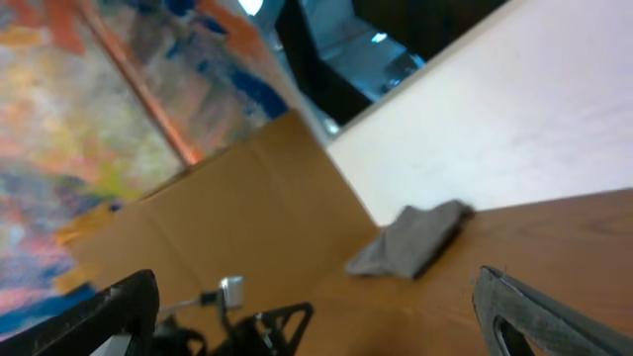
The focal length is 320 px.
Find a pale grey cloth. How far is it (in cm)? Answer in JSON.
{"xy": [407, 245], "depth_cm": 80.2}
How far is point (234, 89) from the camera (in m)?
1.096
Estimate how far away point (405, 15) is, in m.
0.695
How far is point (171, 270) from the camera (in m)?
0.938
